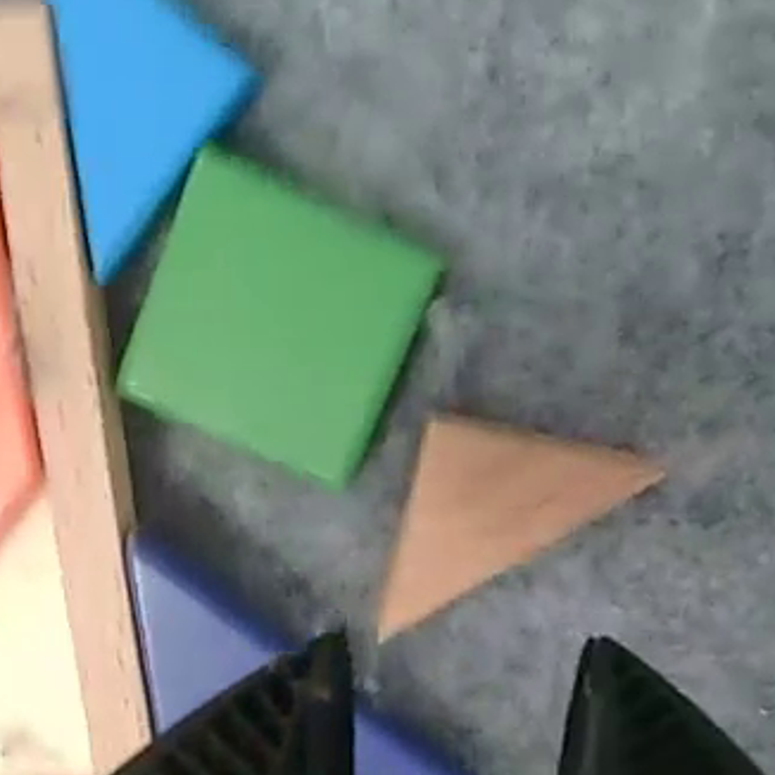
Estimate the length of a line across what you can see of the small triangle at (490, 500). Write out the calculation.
Actual span ≈ 2.5 cm
Endpoints: (443, 417), (525, 561)
Apparent span = √((525 − 443)² + (561 − 417)²) = 166 px
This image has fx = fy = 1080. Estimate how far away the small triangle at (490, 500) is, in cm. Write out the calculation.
Depth = focal length × actual span ÷ apparent span = 1080 × 2.5 ÷ 166 = 16.3 cm
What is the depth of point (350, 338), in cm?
15.2
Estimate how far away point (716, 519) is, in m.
0.17
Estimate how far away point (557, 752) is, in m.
0.17
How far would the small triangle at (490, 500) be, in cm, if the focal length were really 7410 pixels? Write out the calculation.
Depth = focal length × actual span ÷ apparent span = 7410 × 2.5 ÷ 166 = 111.6 cm
